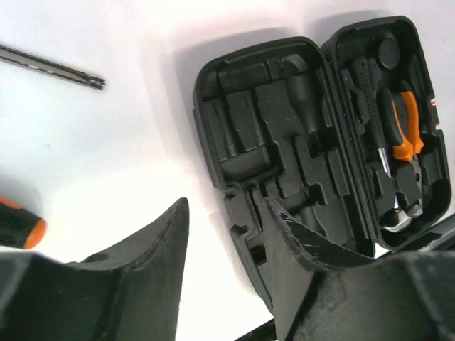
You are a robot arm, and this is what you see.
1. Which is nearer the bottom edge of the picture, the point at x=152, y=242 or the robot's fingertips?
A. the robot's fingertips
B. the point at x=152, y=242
B
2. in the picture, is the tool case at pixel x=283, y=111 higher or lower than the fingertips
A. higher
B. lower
A
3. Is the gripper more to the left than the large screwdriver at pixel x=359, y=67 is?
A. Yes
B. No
A
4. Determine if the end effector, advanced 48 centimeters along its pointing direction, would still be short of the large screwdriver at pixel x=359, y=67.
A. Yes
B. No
B
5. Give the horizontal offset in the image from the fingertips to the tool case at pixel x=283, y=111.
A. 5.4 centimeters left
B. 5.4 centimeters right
B
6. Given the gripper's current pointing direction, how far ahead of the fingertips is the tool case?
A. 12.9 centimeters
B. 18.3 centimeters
A
